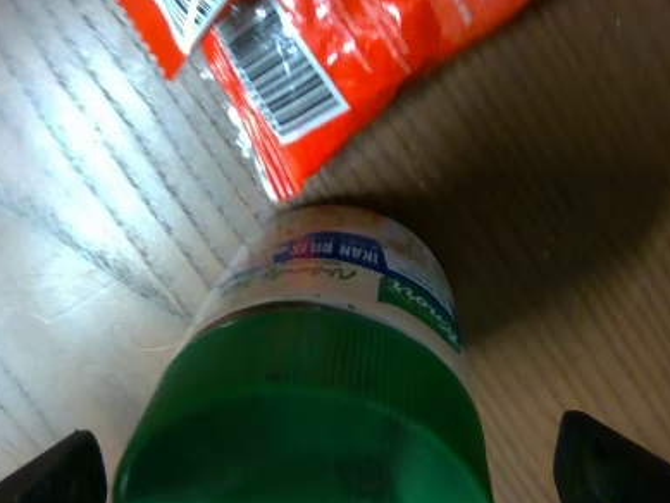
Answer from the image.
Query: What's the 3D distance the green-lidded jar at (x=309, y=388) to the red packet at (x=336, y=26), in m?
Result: 0.069
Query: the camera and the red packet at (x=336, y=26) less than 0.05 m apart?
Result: No
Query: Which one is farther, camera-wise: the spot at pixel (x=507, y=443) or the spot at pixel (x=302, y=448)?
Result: spot at pixel (x=507, y=443)
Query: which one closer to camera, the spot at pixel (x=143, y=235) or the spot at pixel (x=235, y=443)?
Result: spot at pixel (x=235, y=443)
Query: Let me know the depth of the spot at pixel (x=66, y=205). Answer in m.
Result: 0.164
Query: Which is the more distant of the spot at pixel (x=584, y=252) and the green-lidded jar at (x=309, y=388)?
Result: spot at pixel (x=584, y=252)
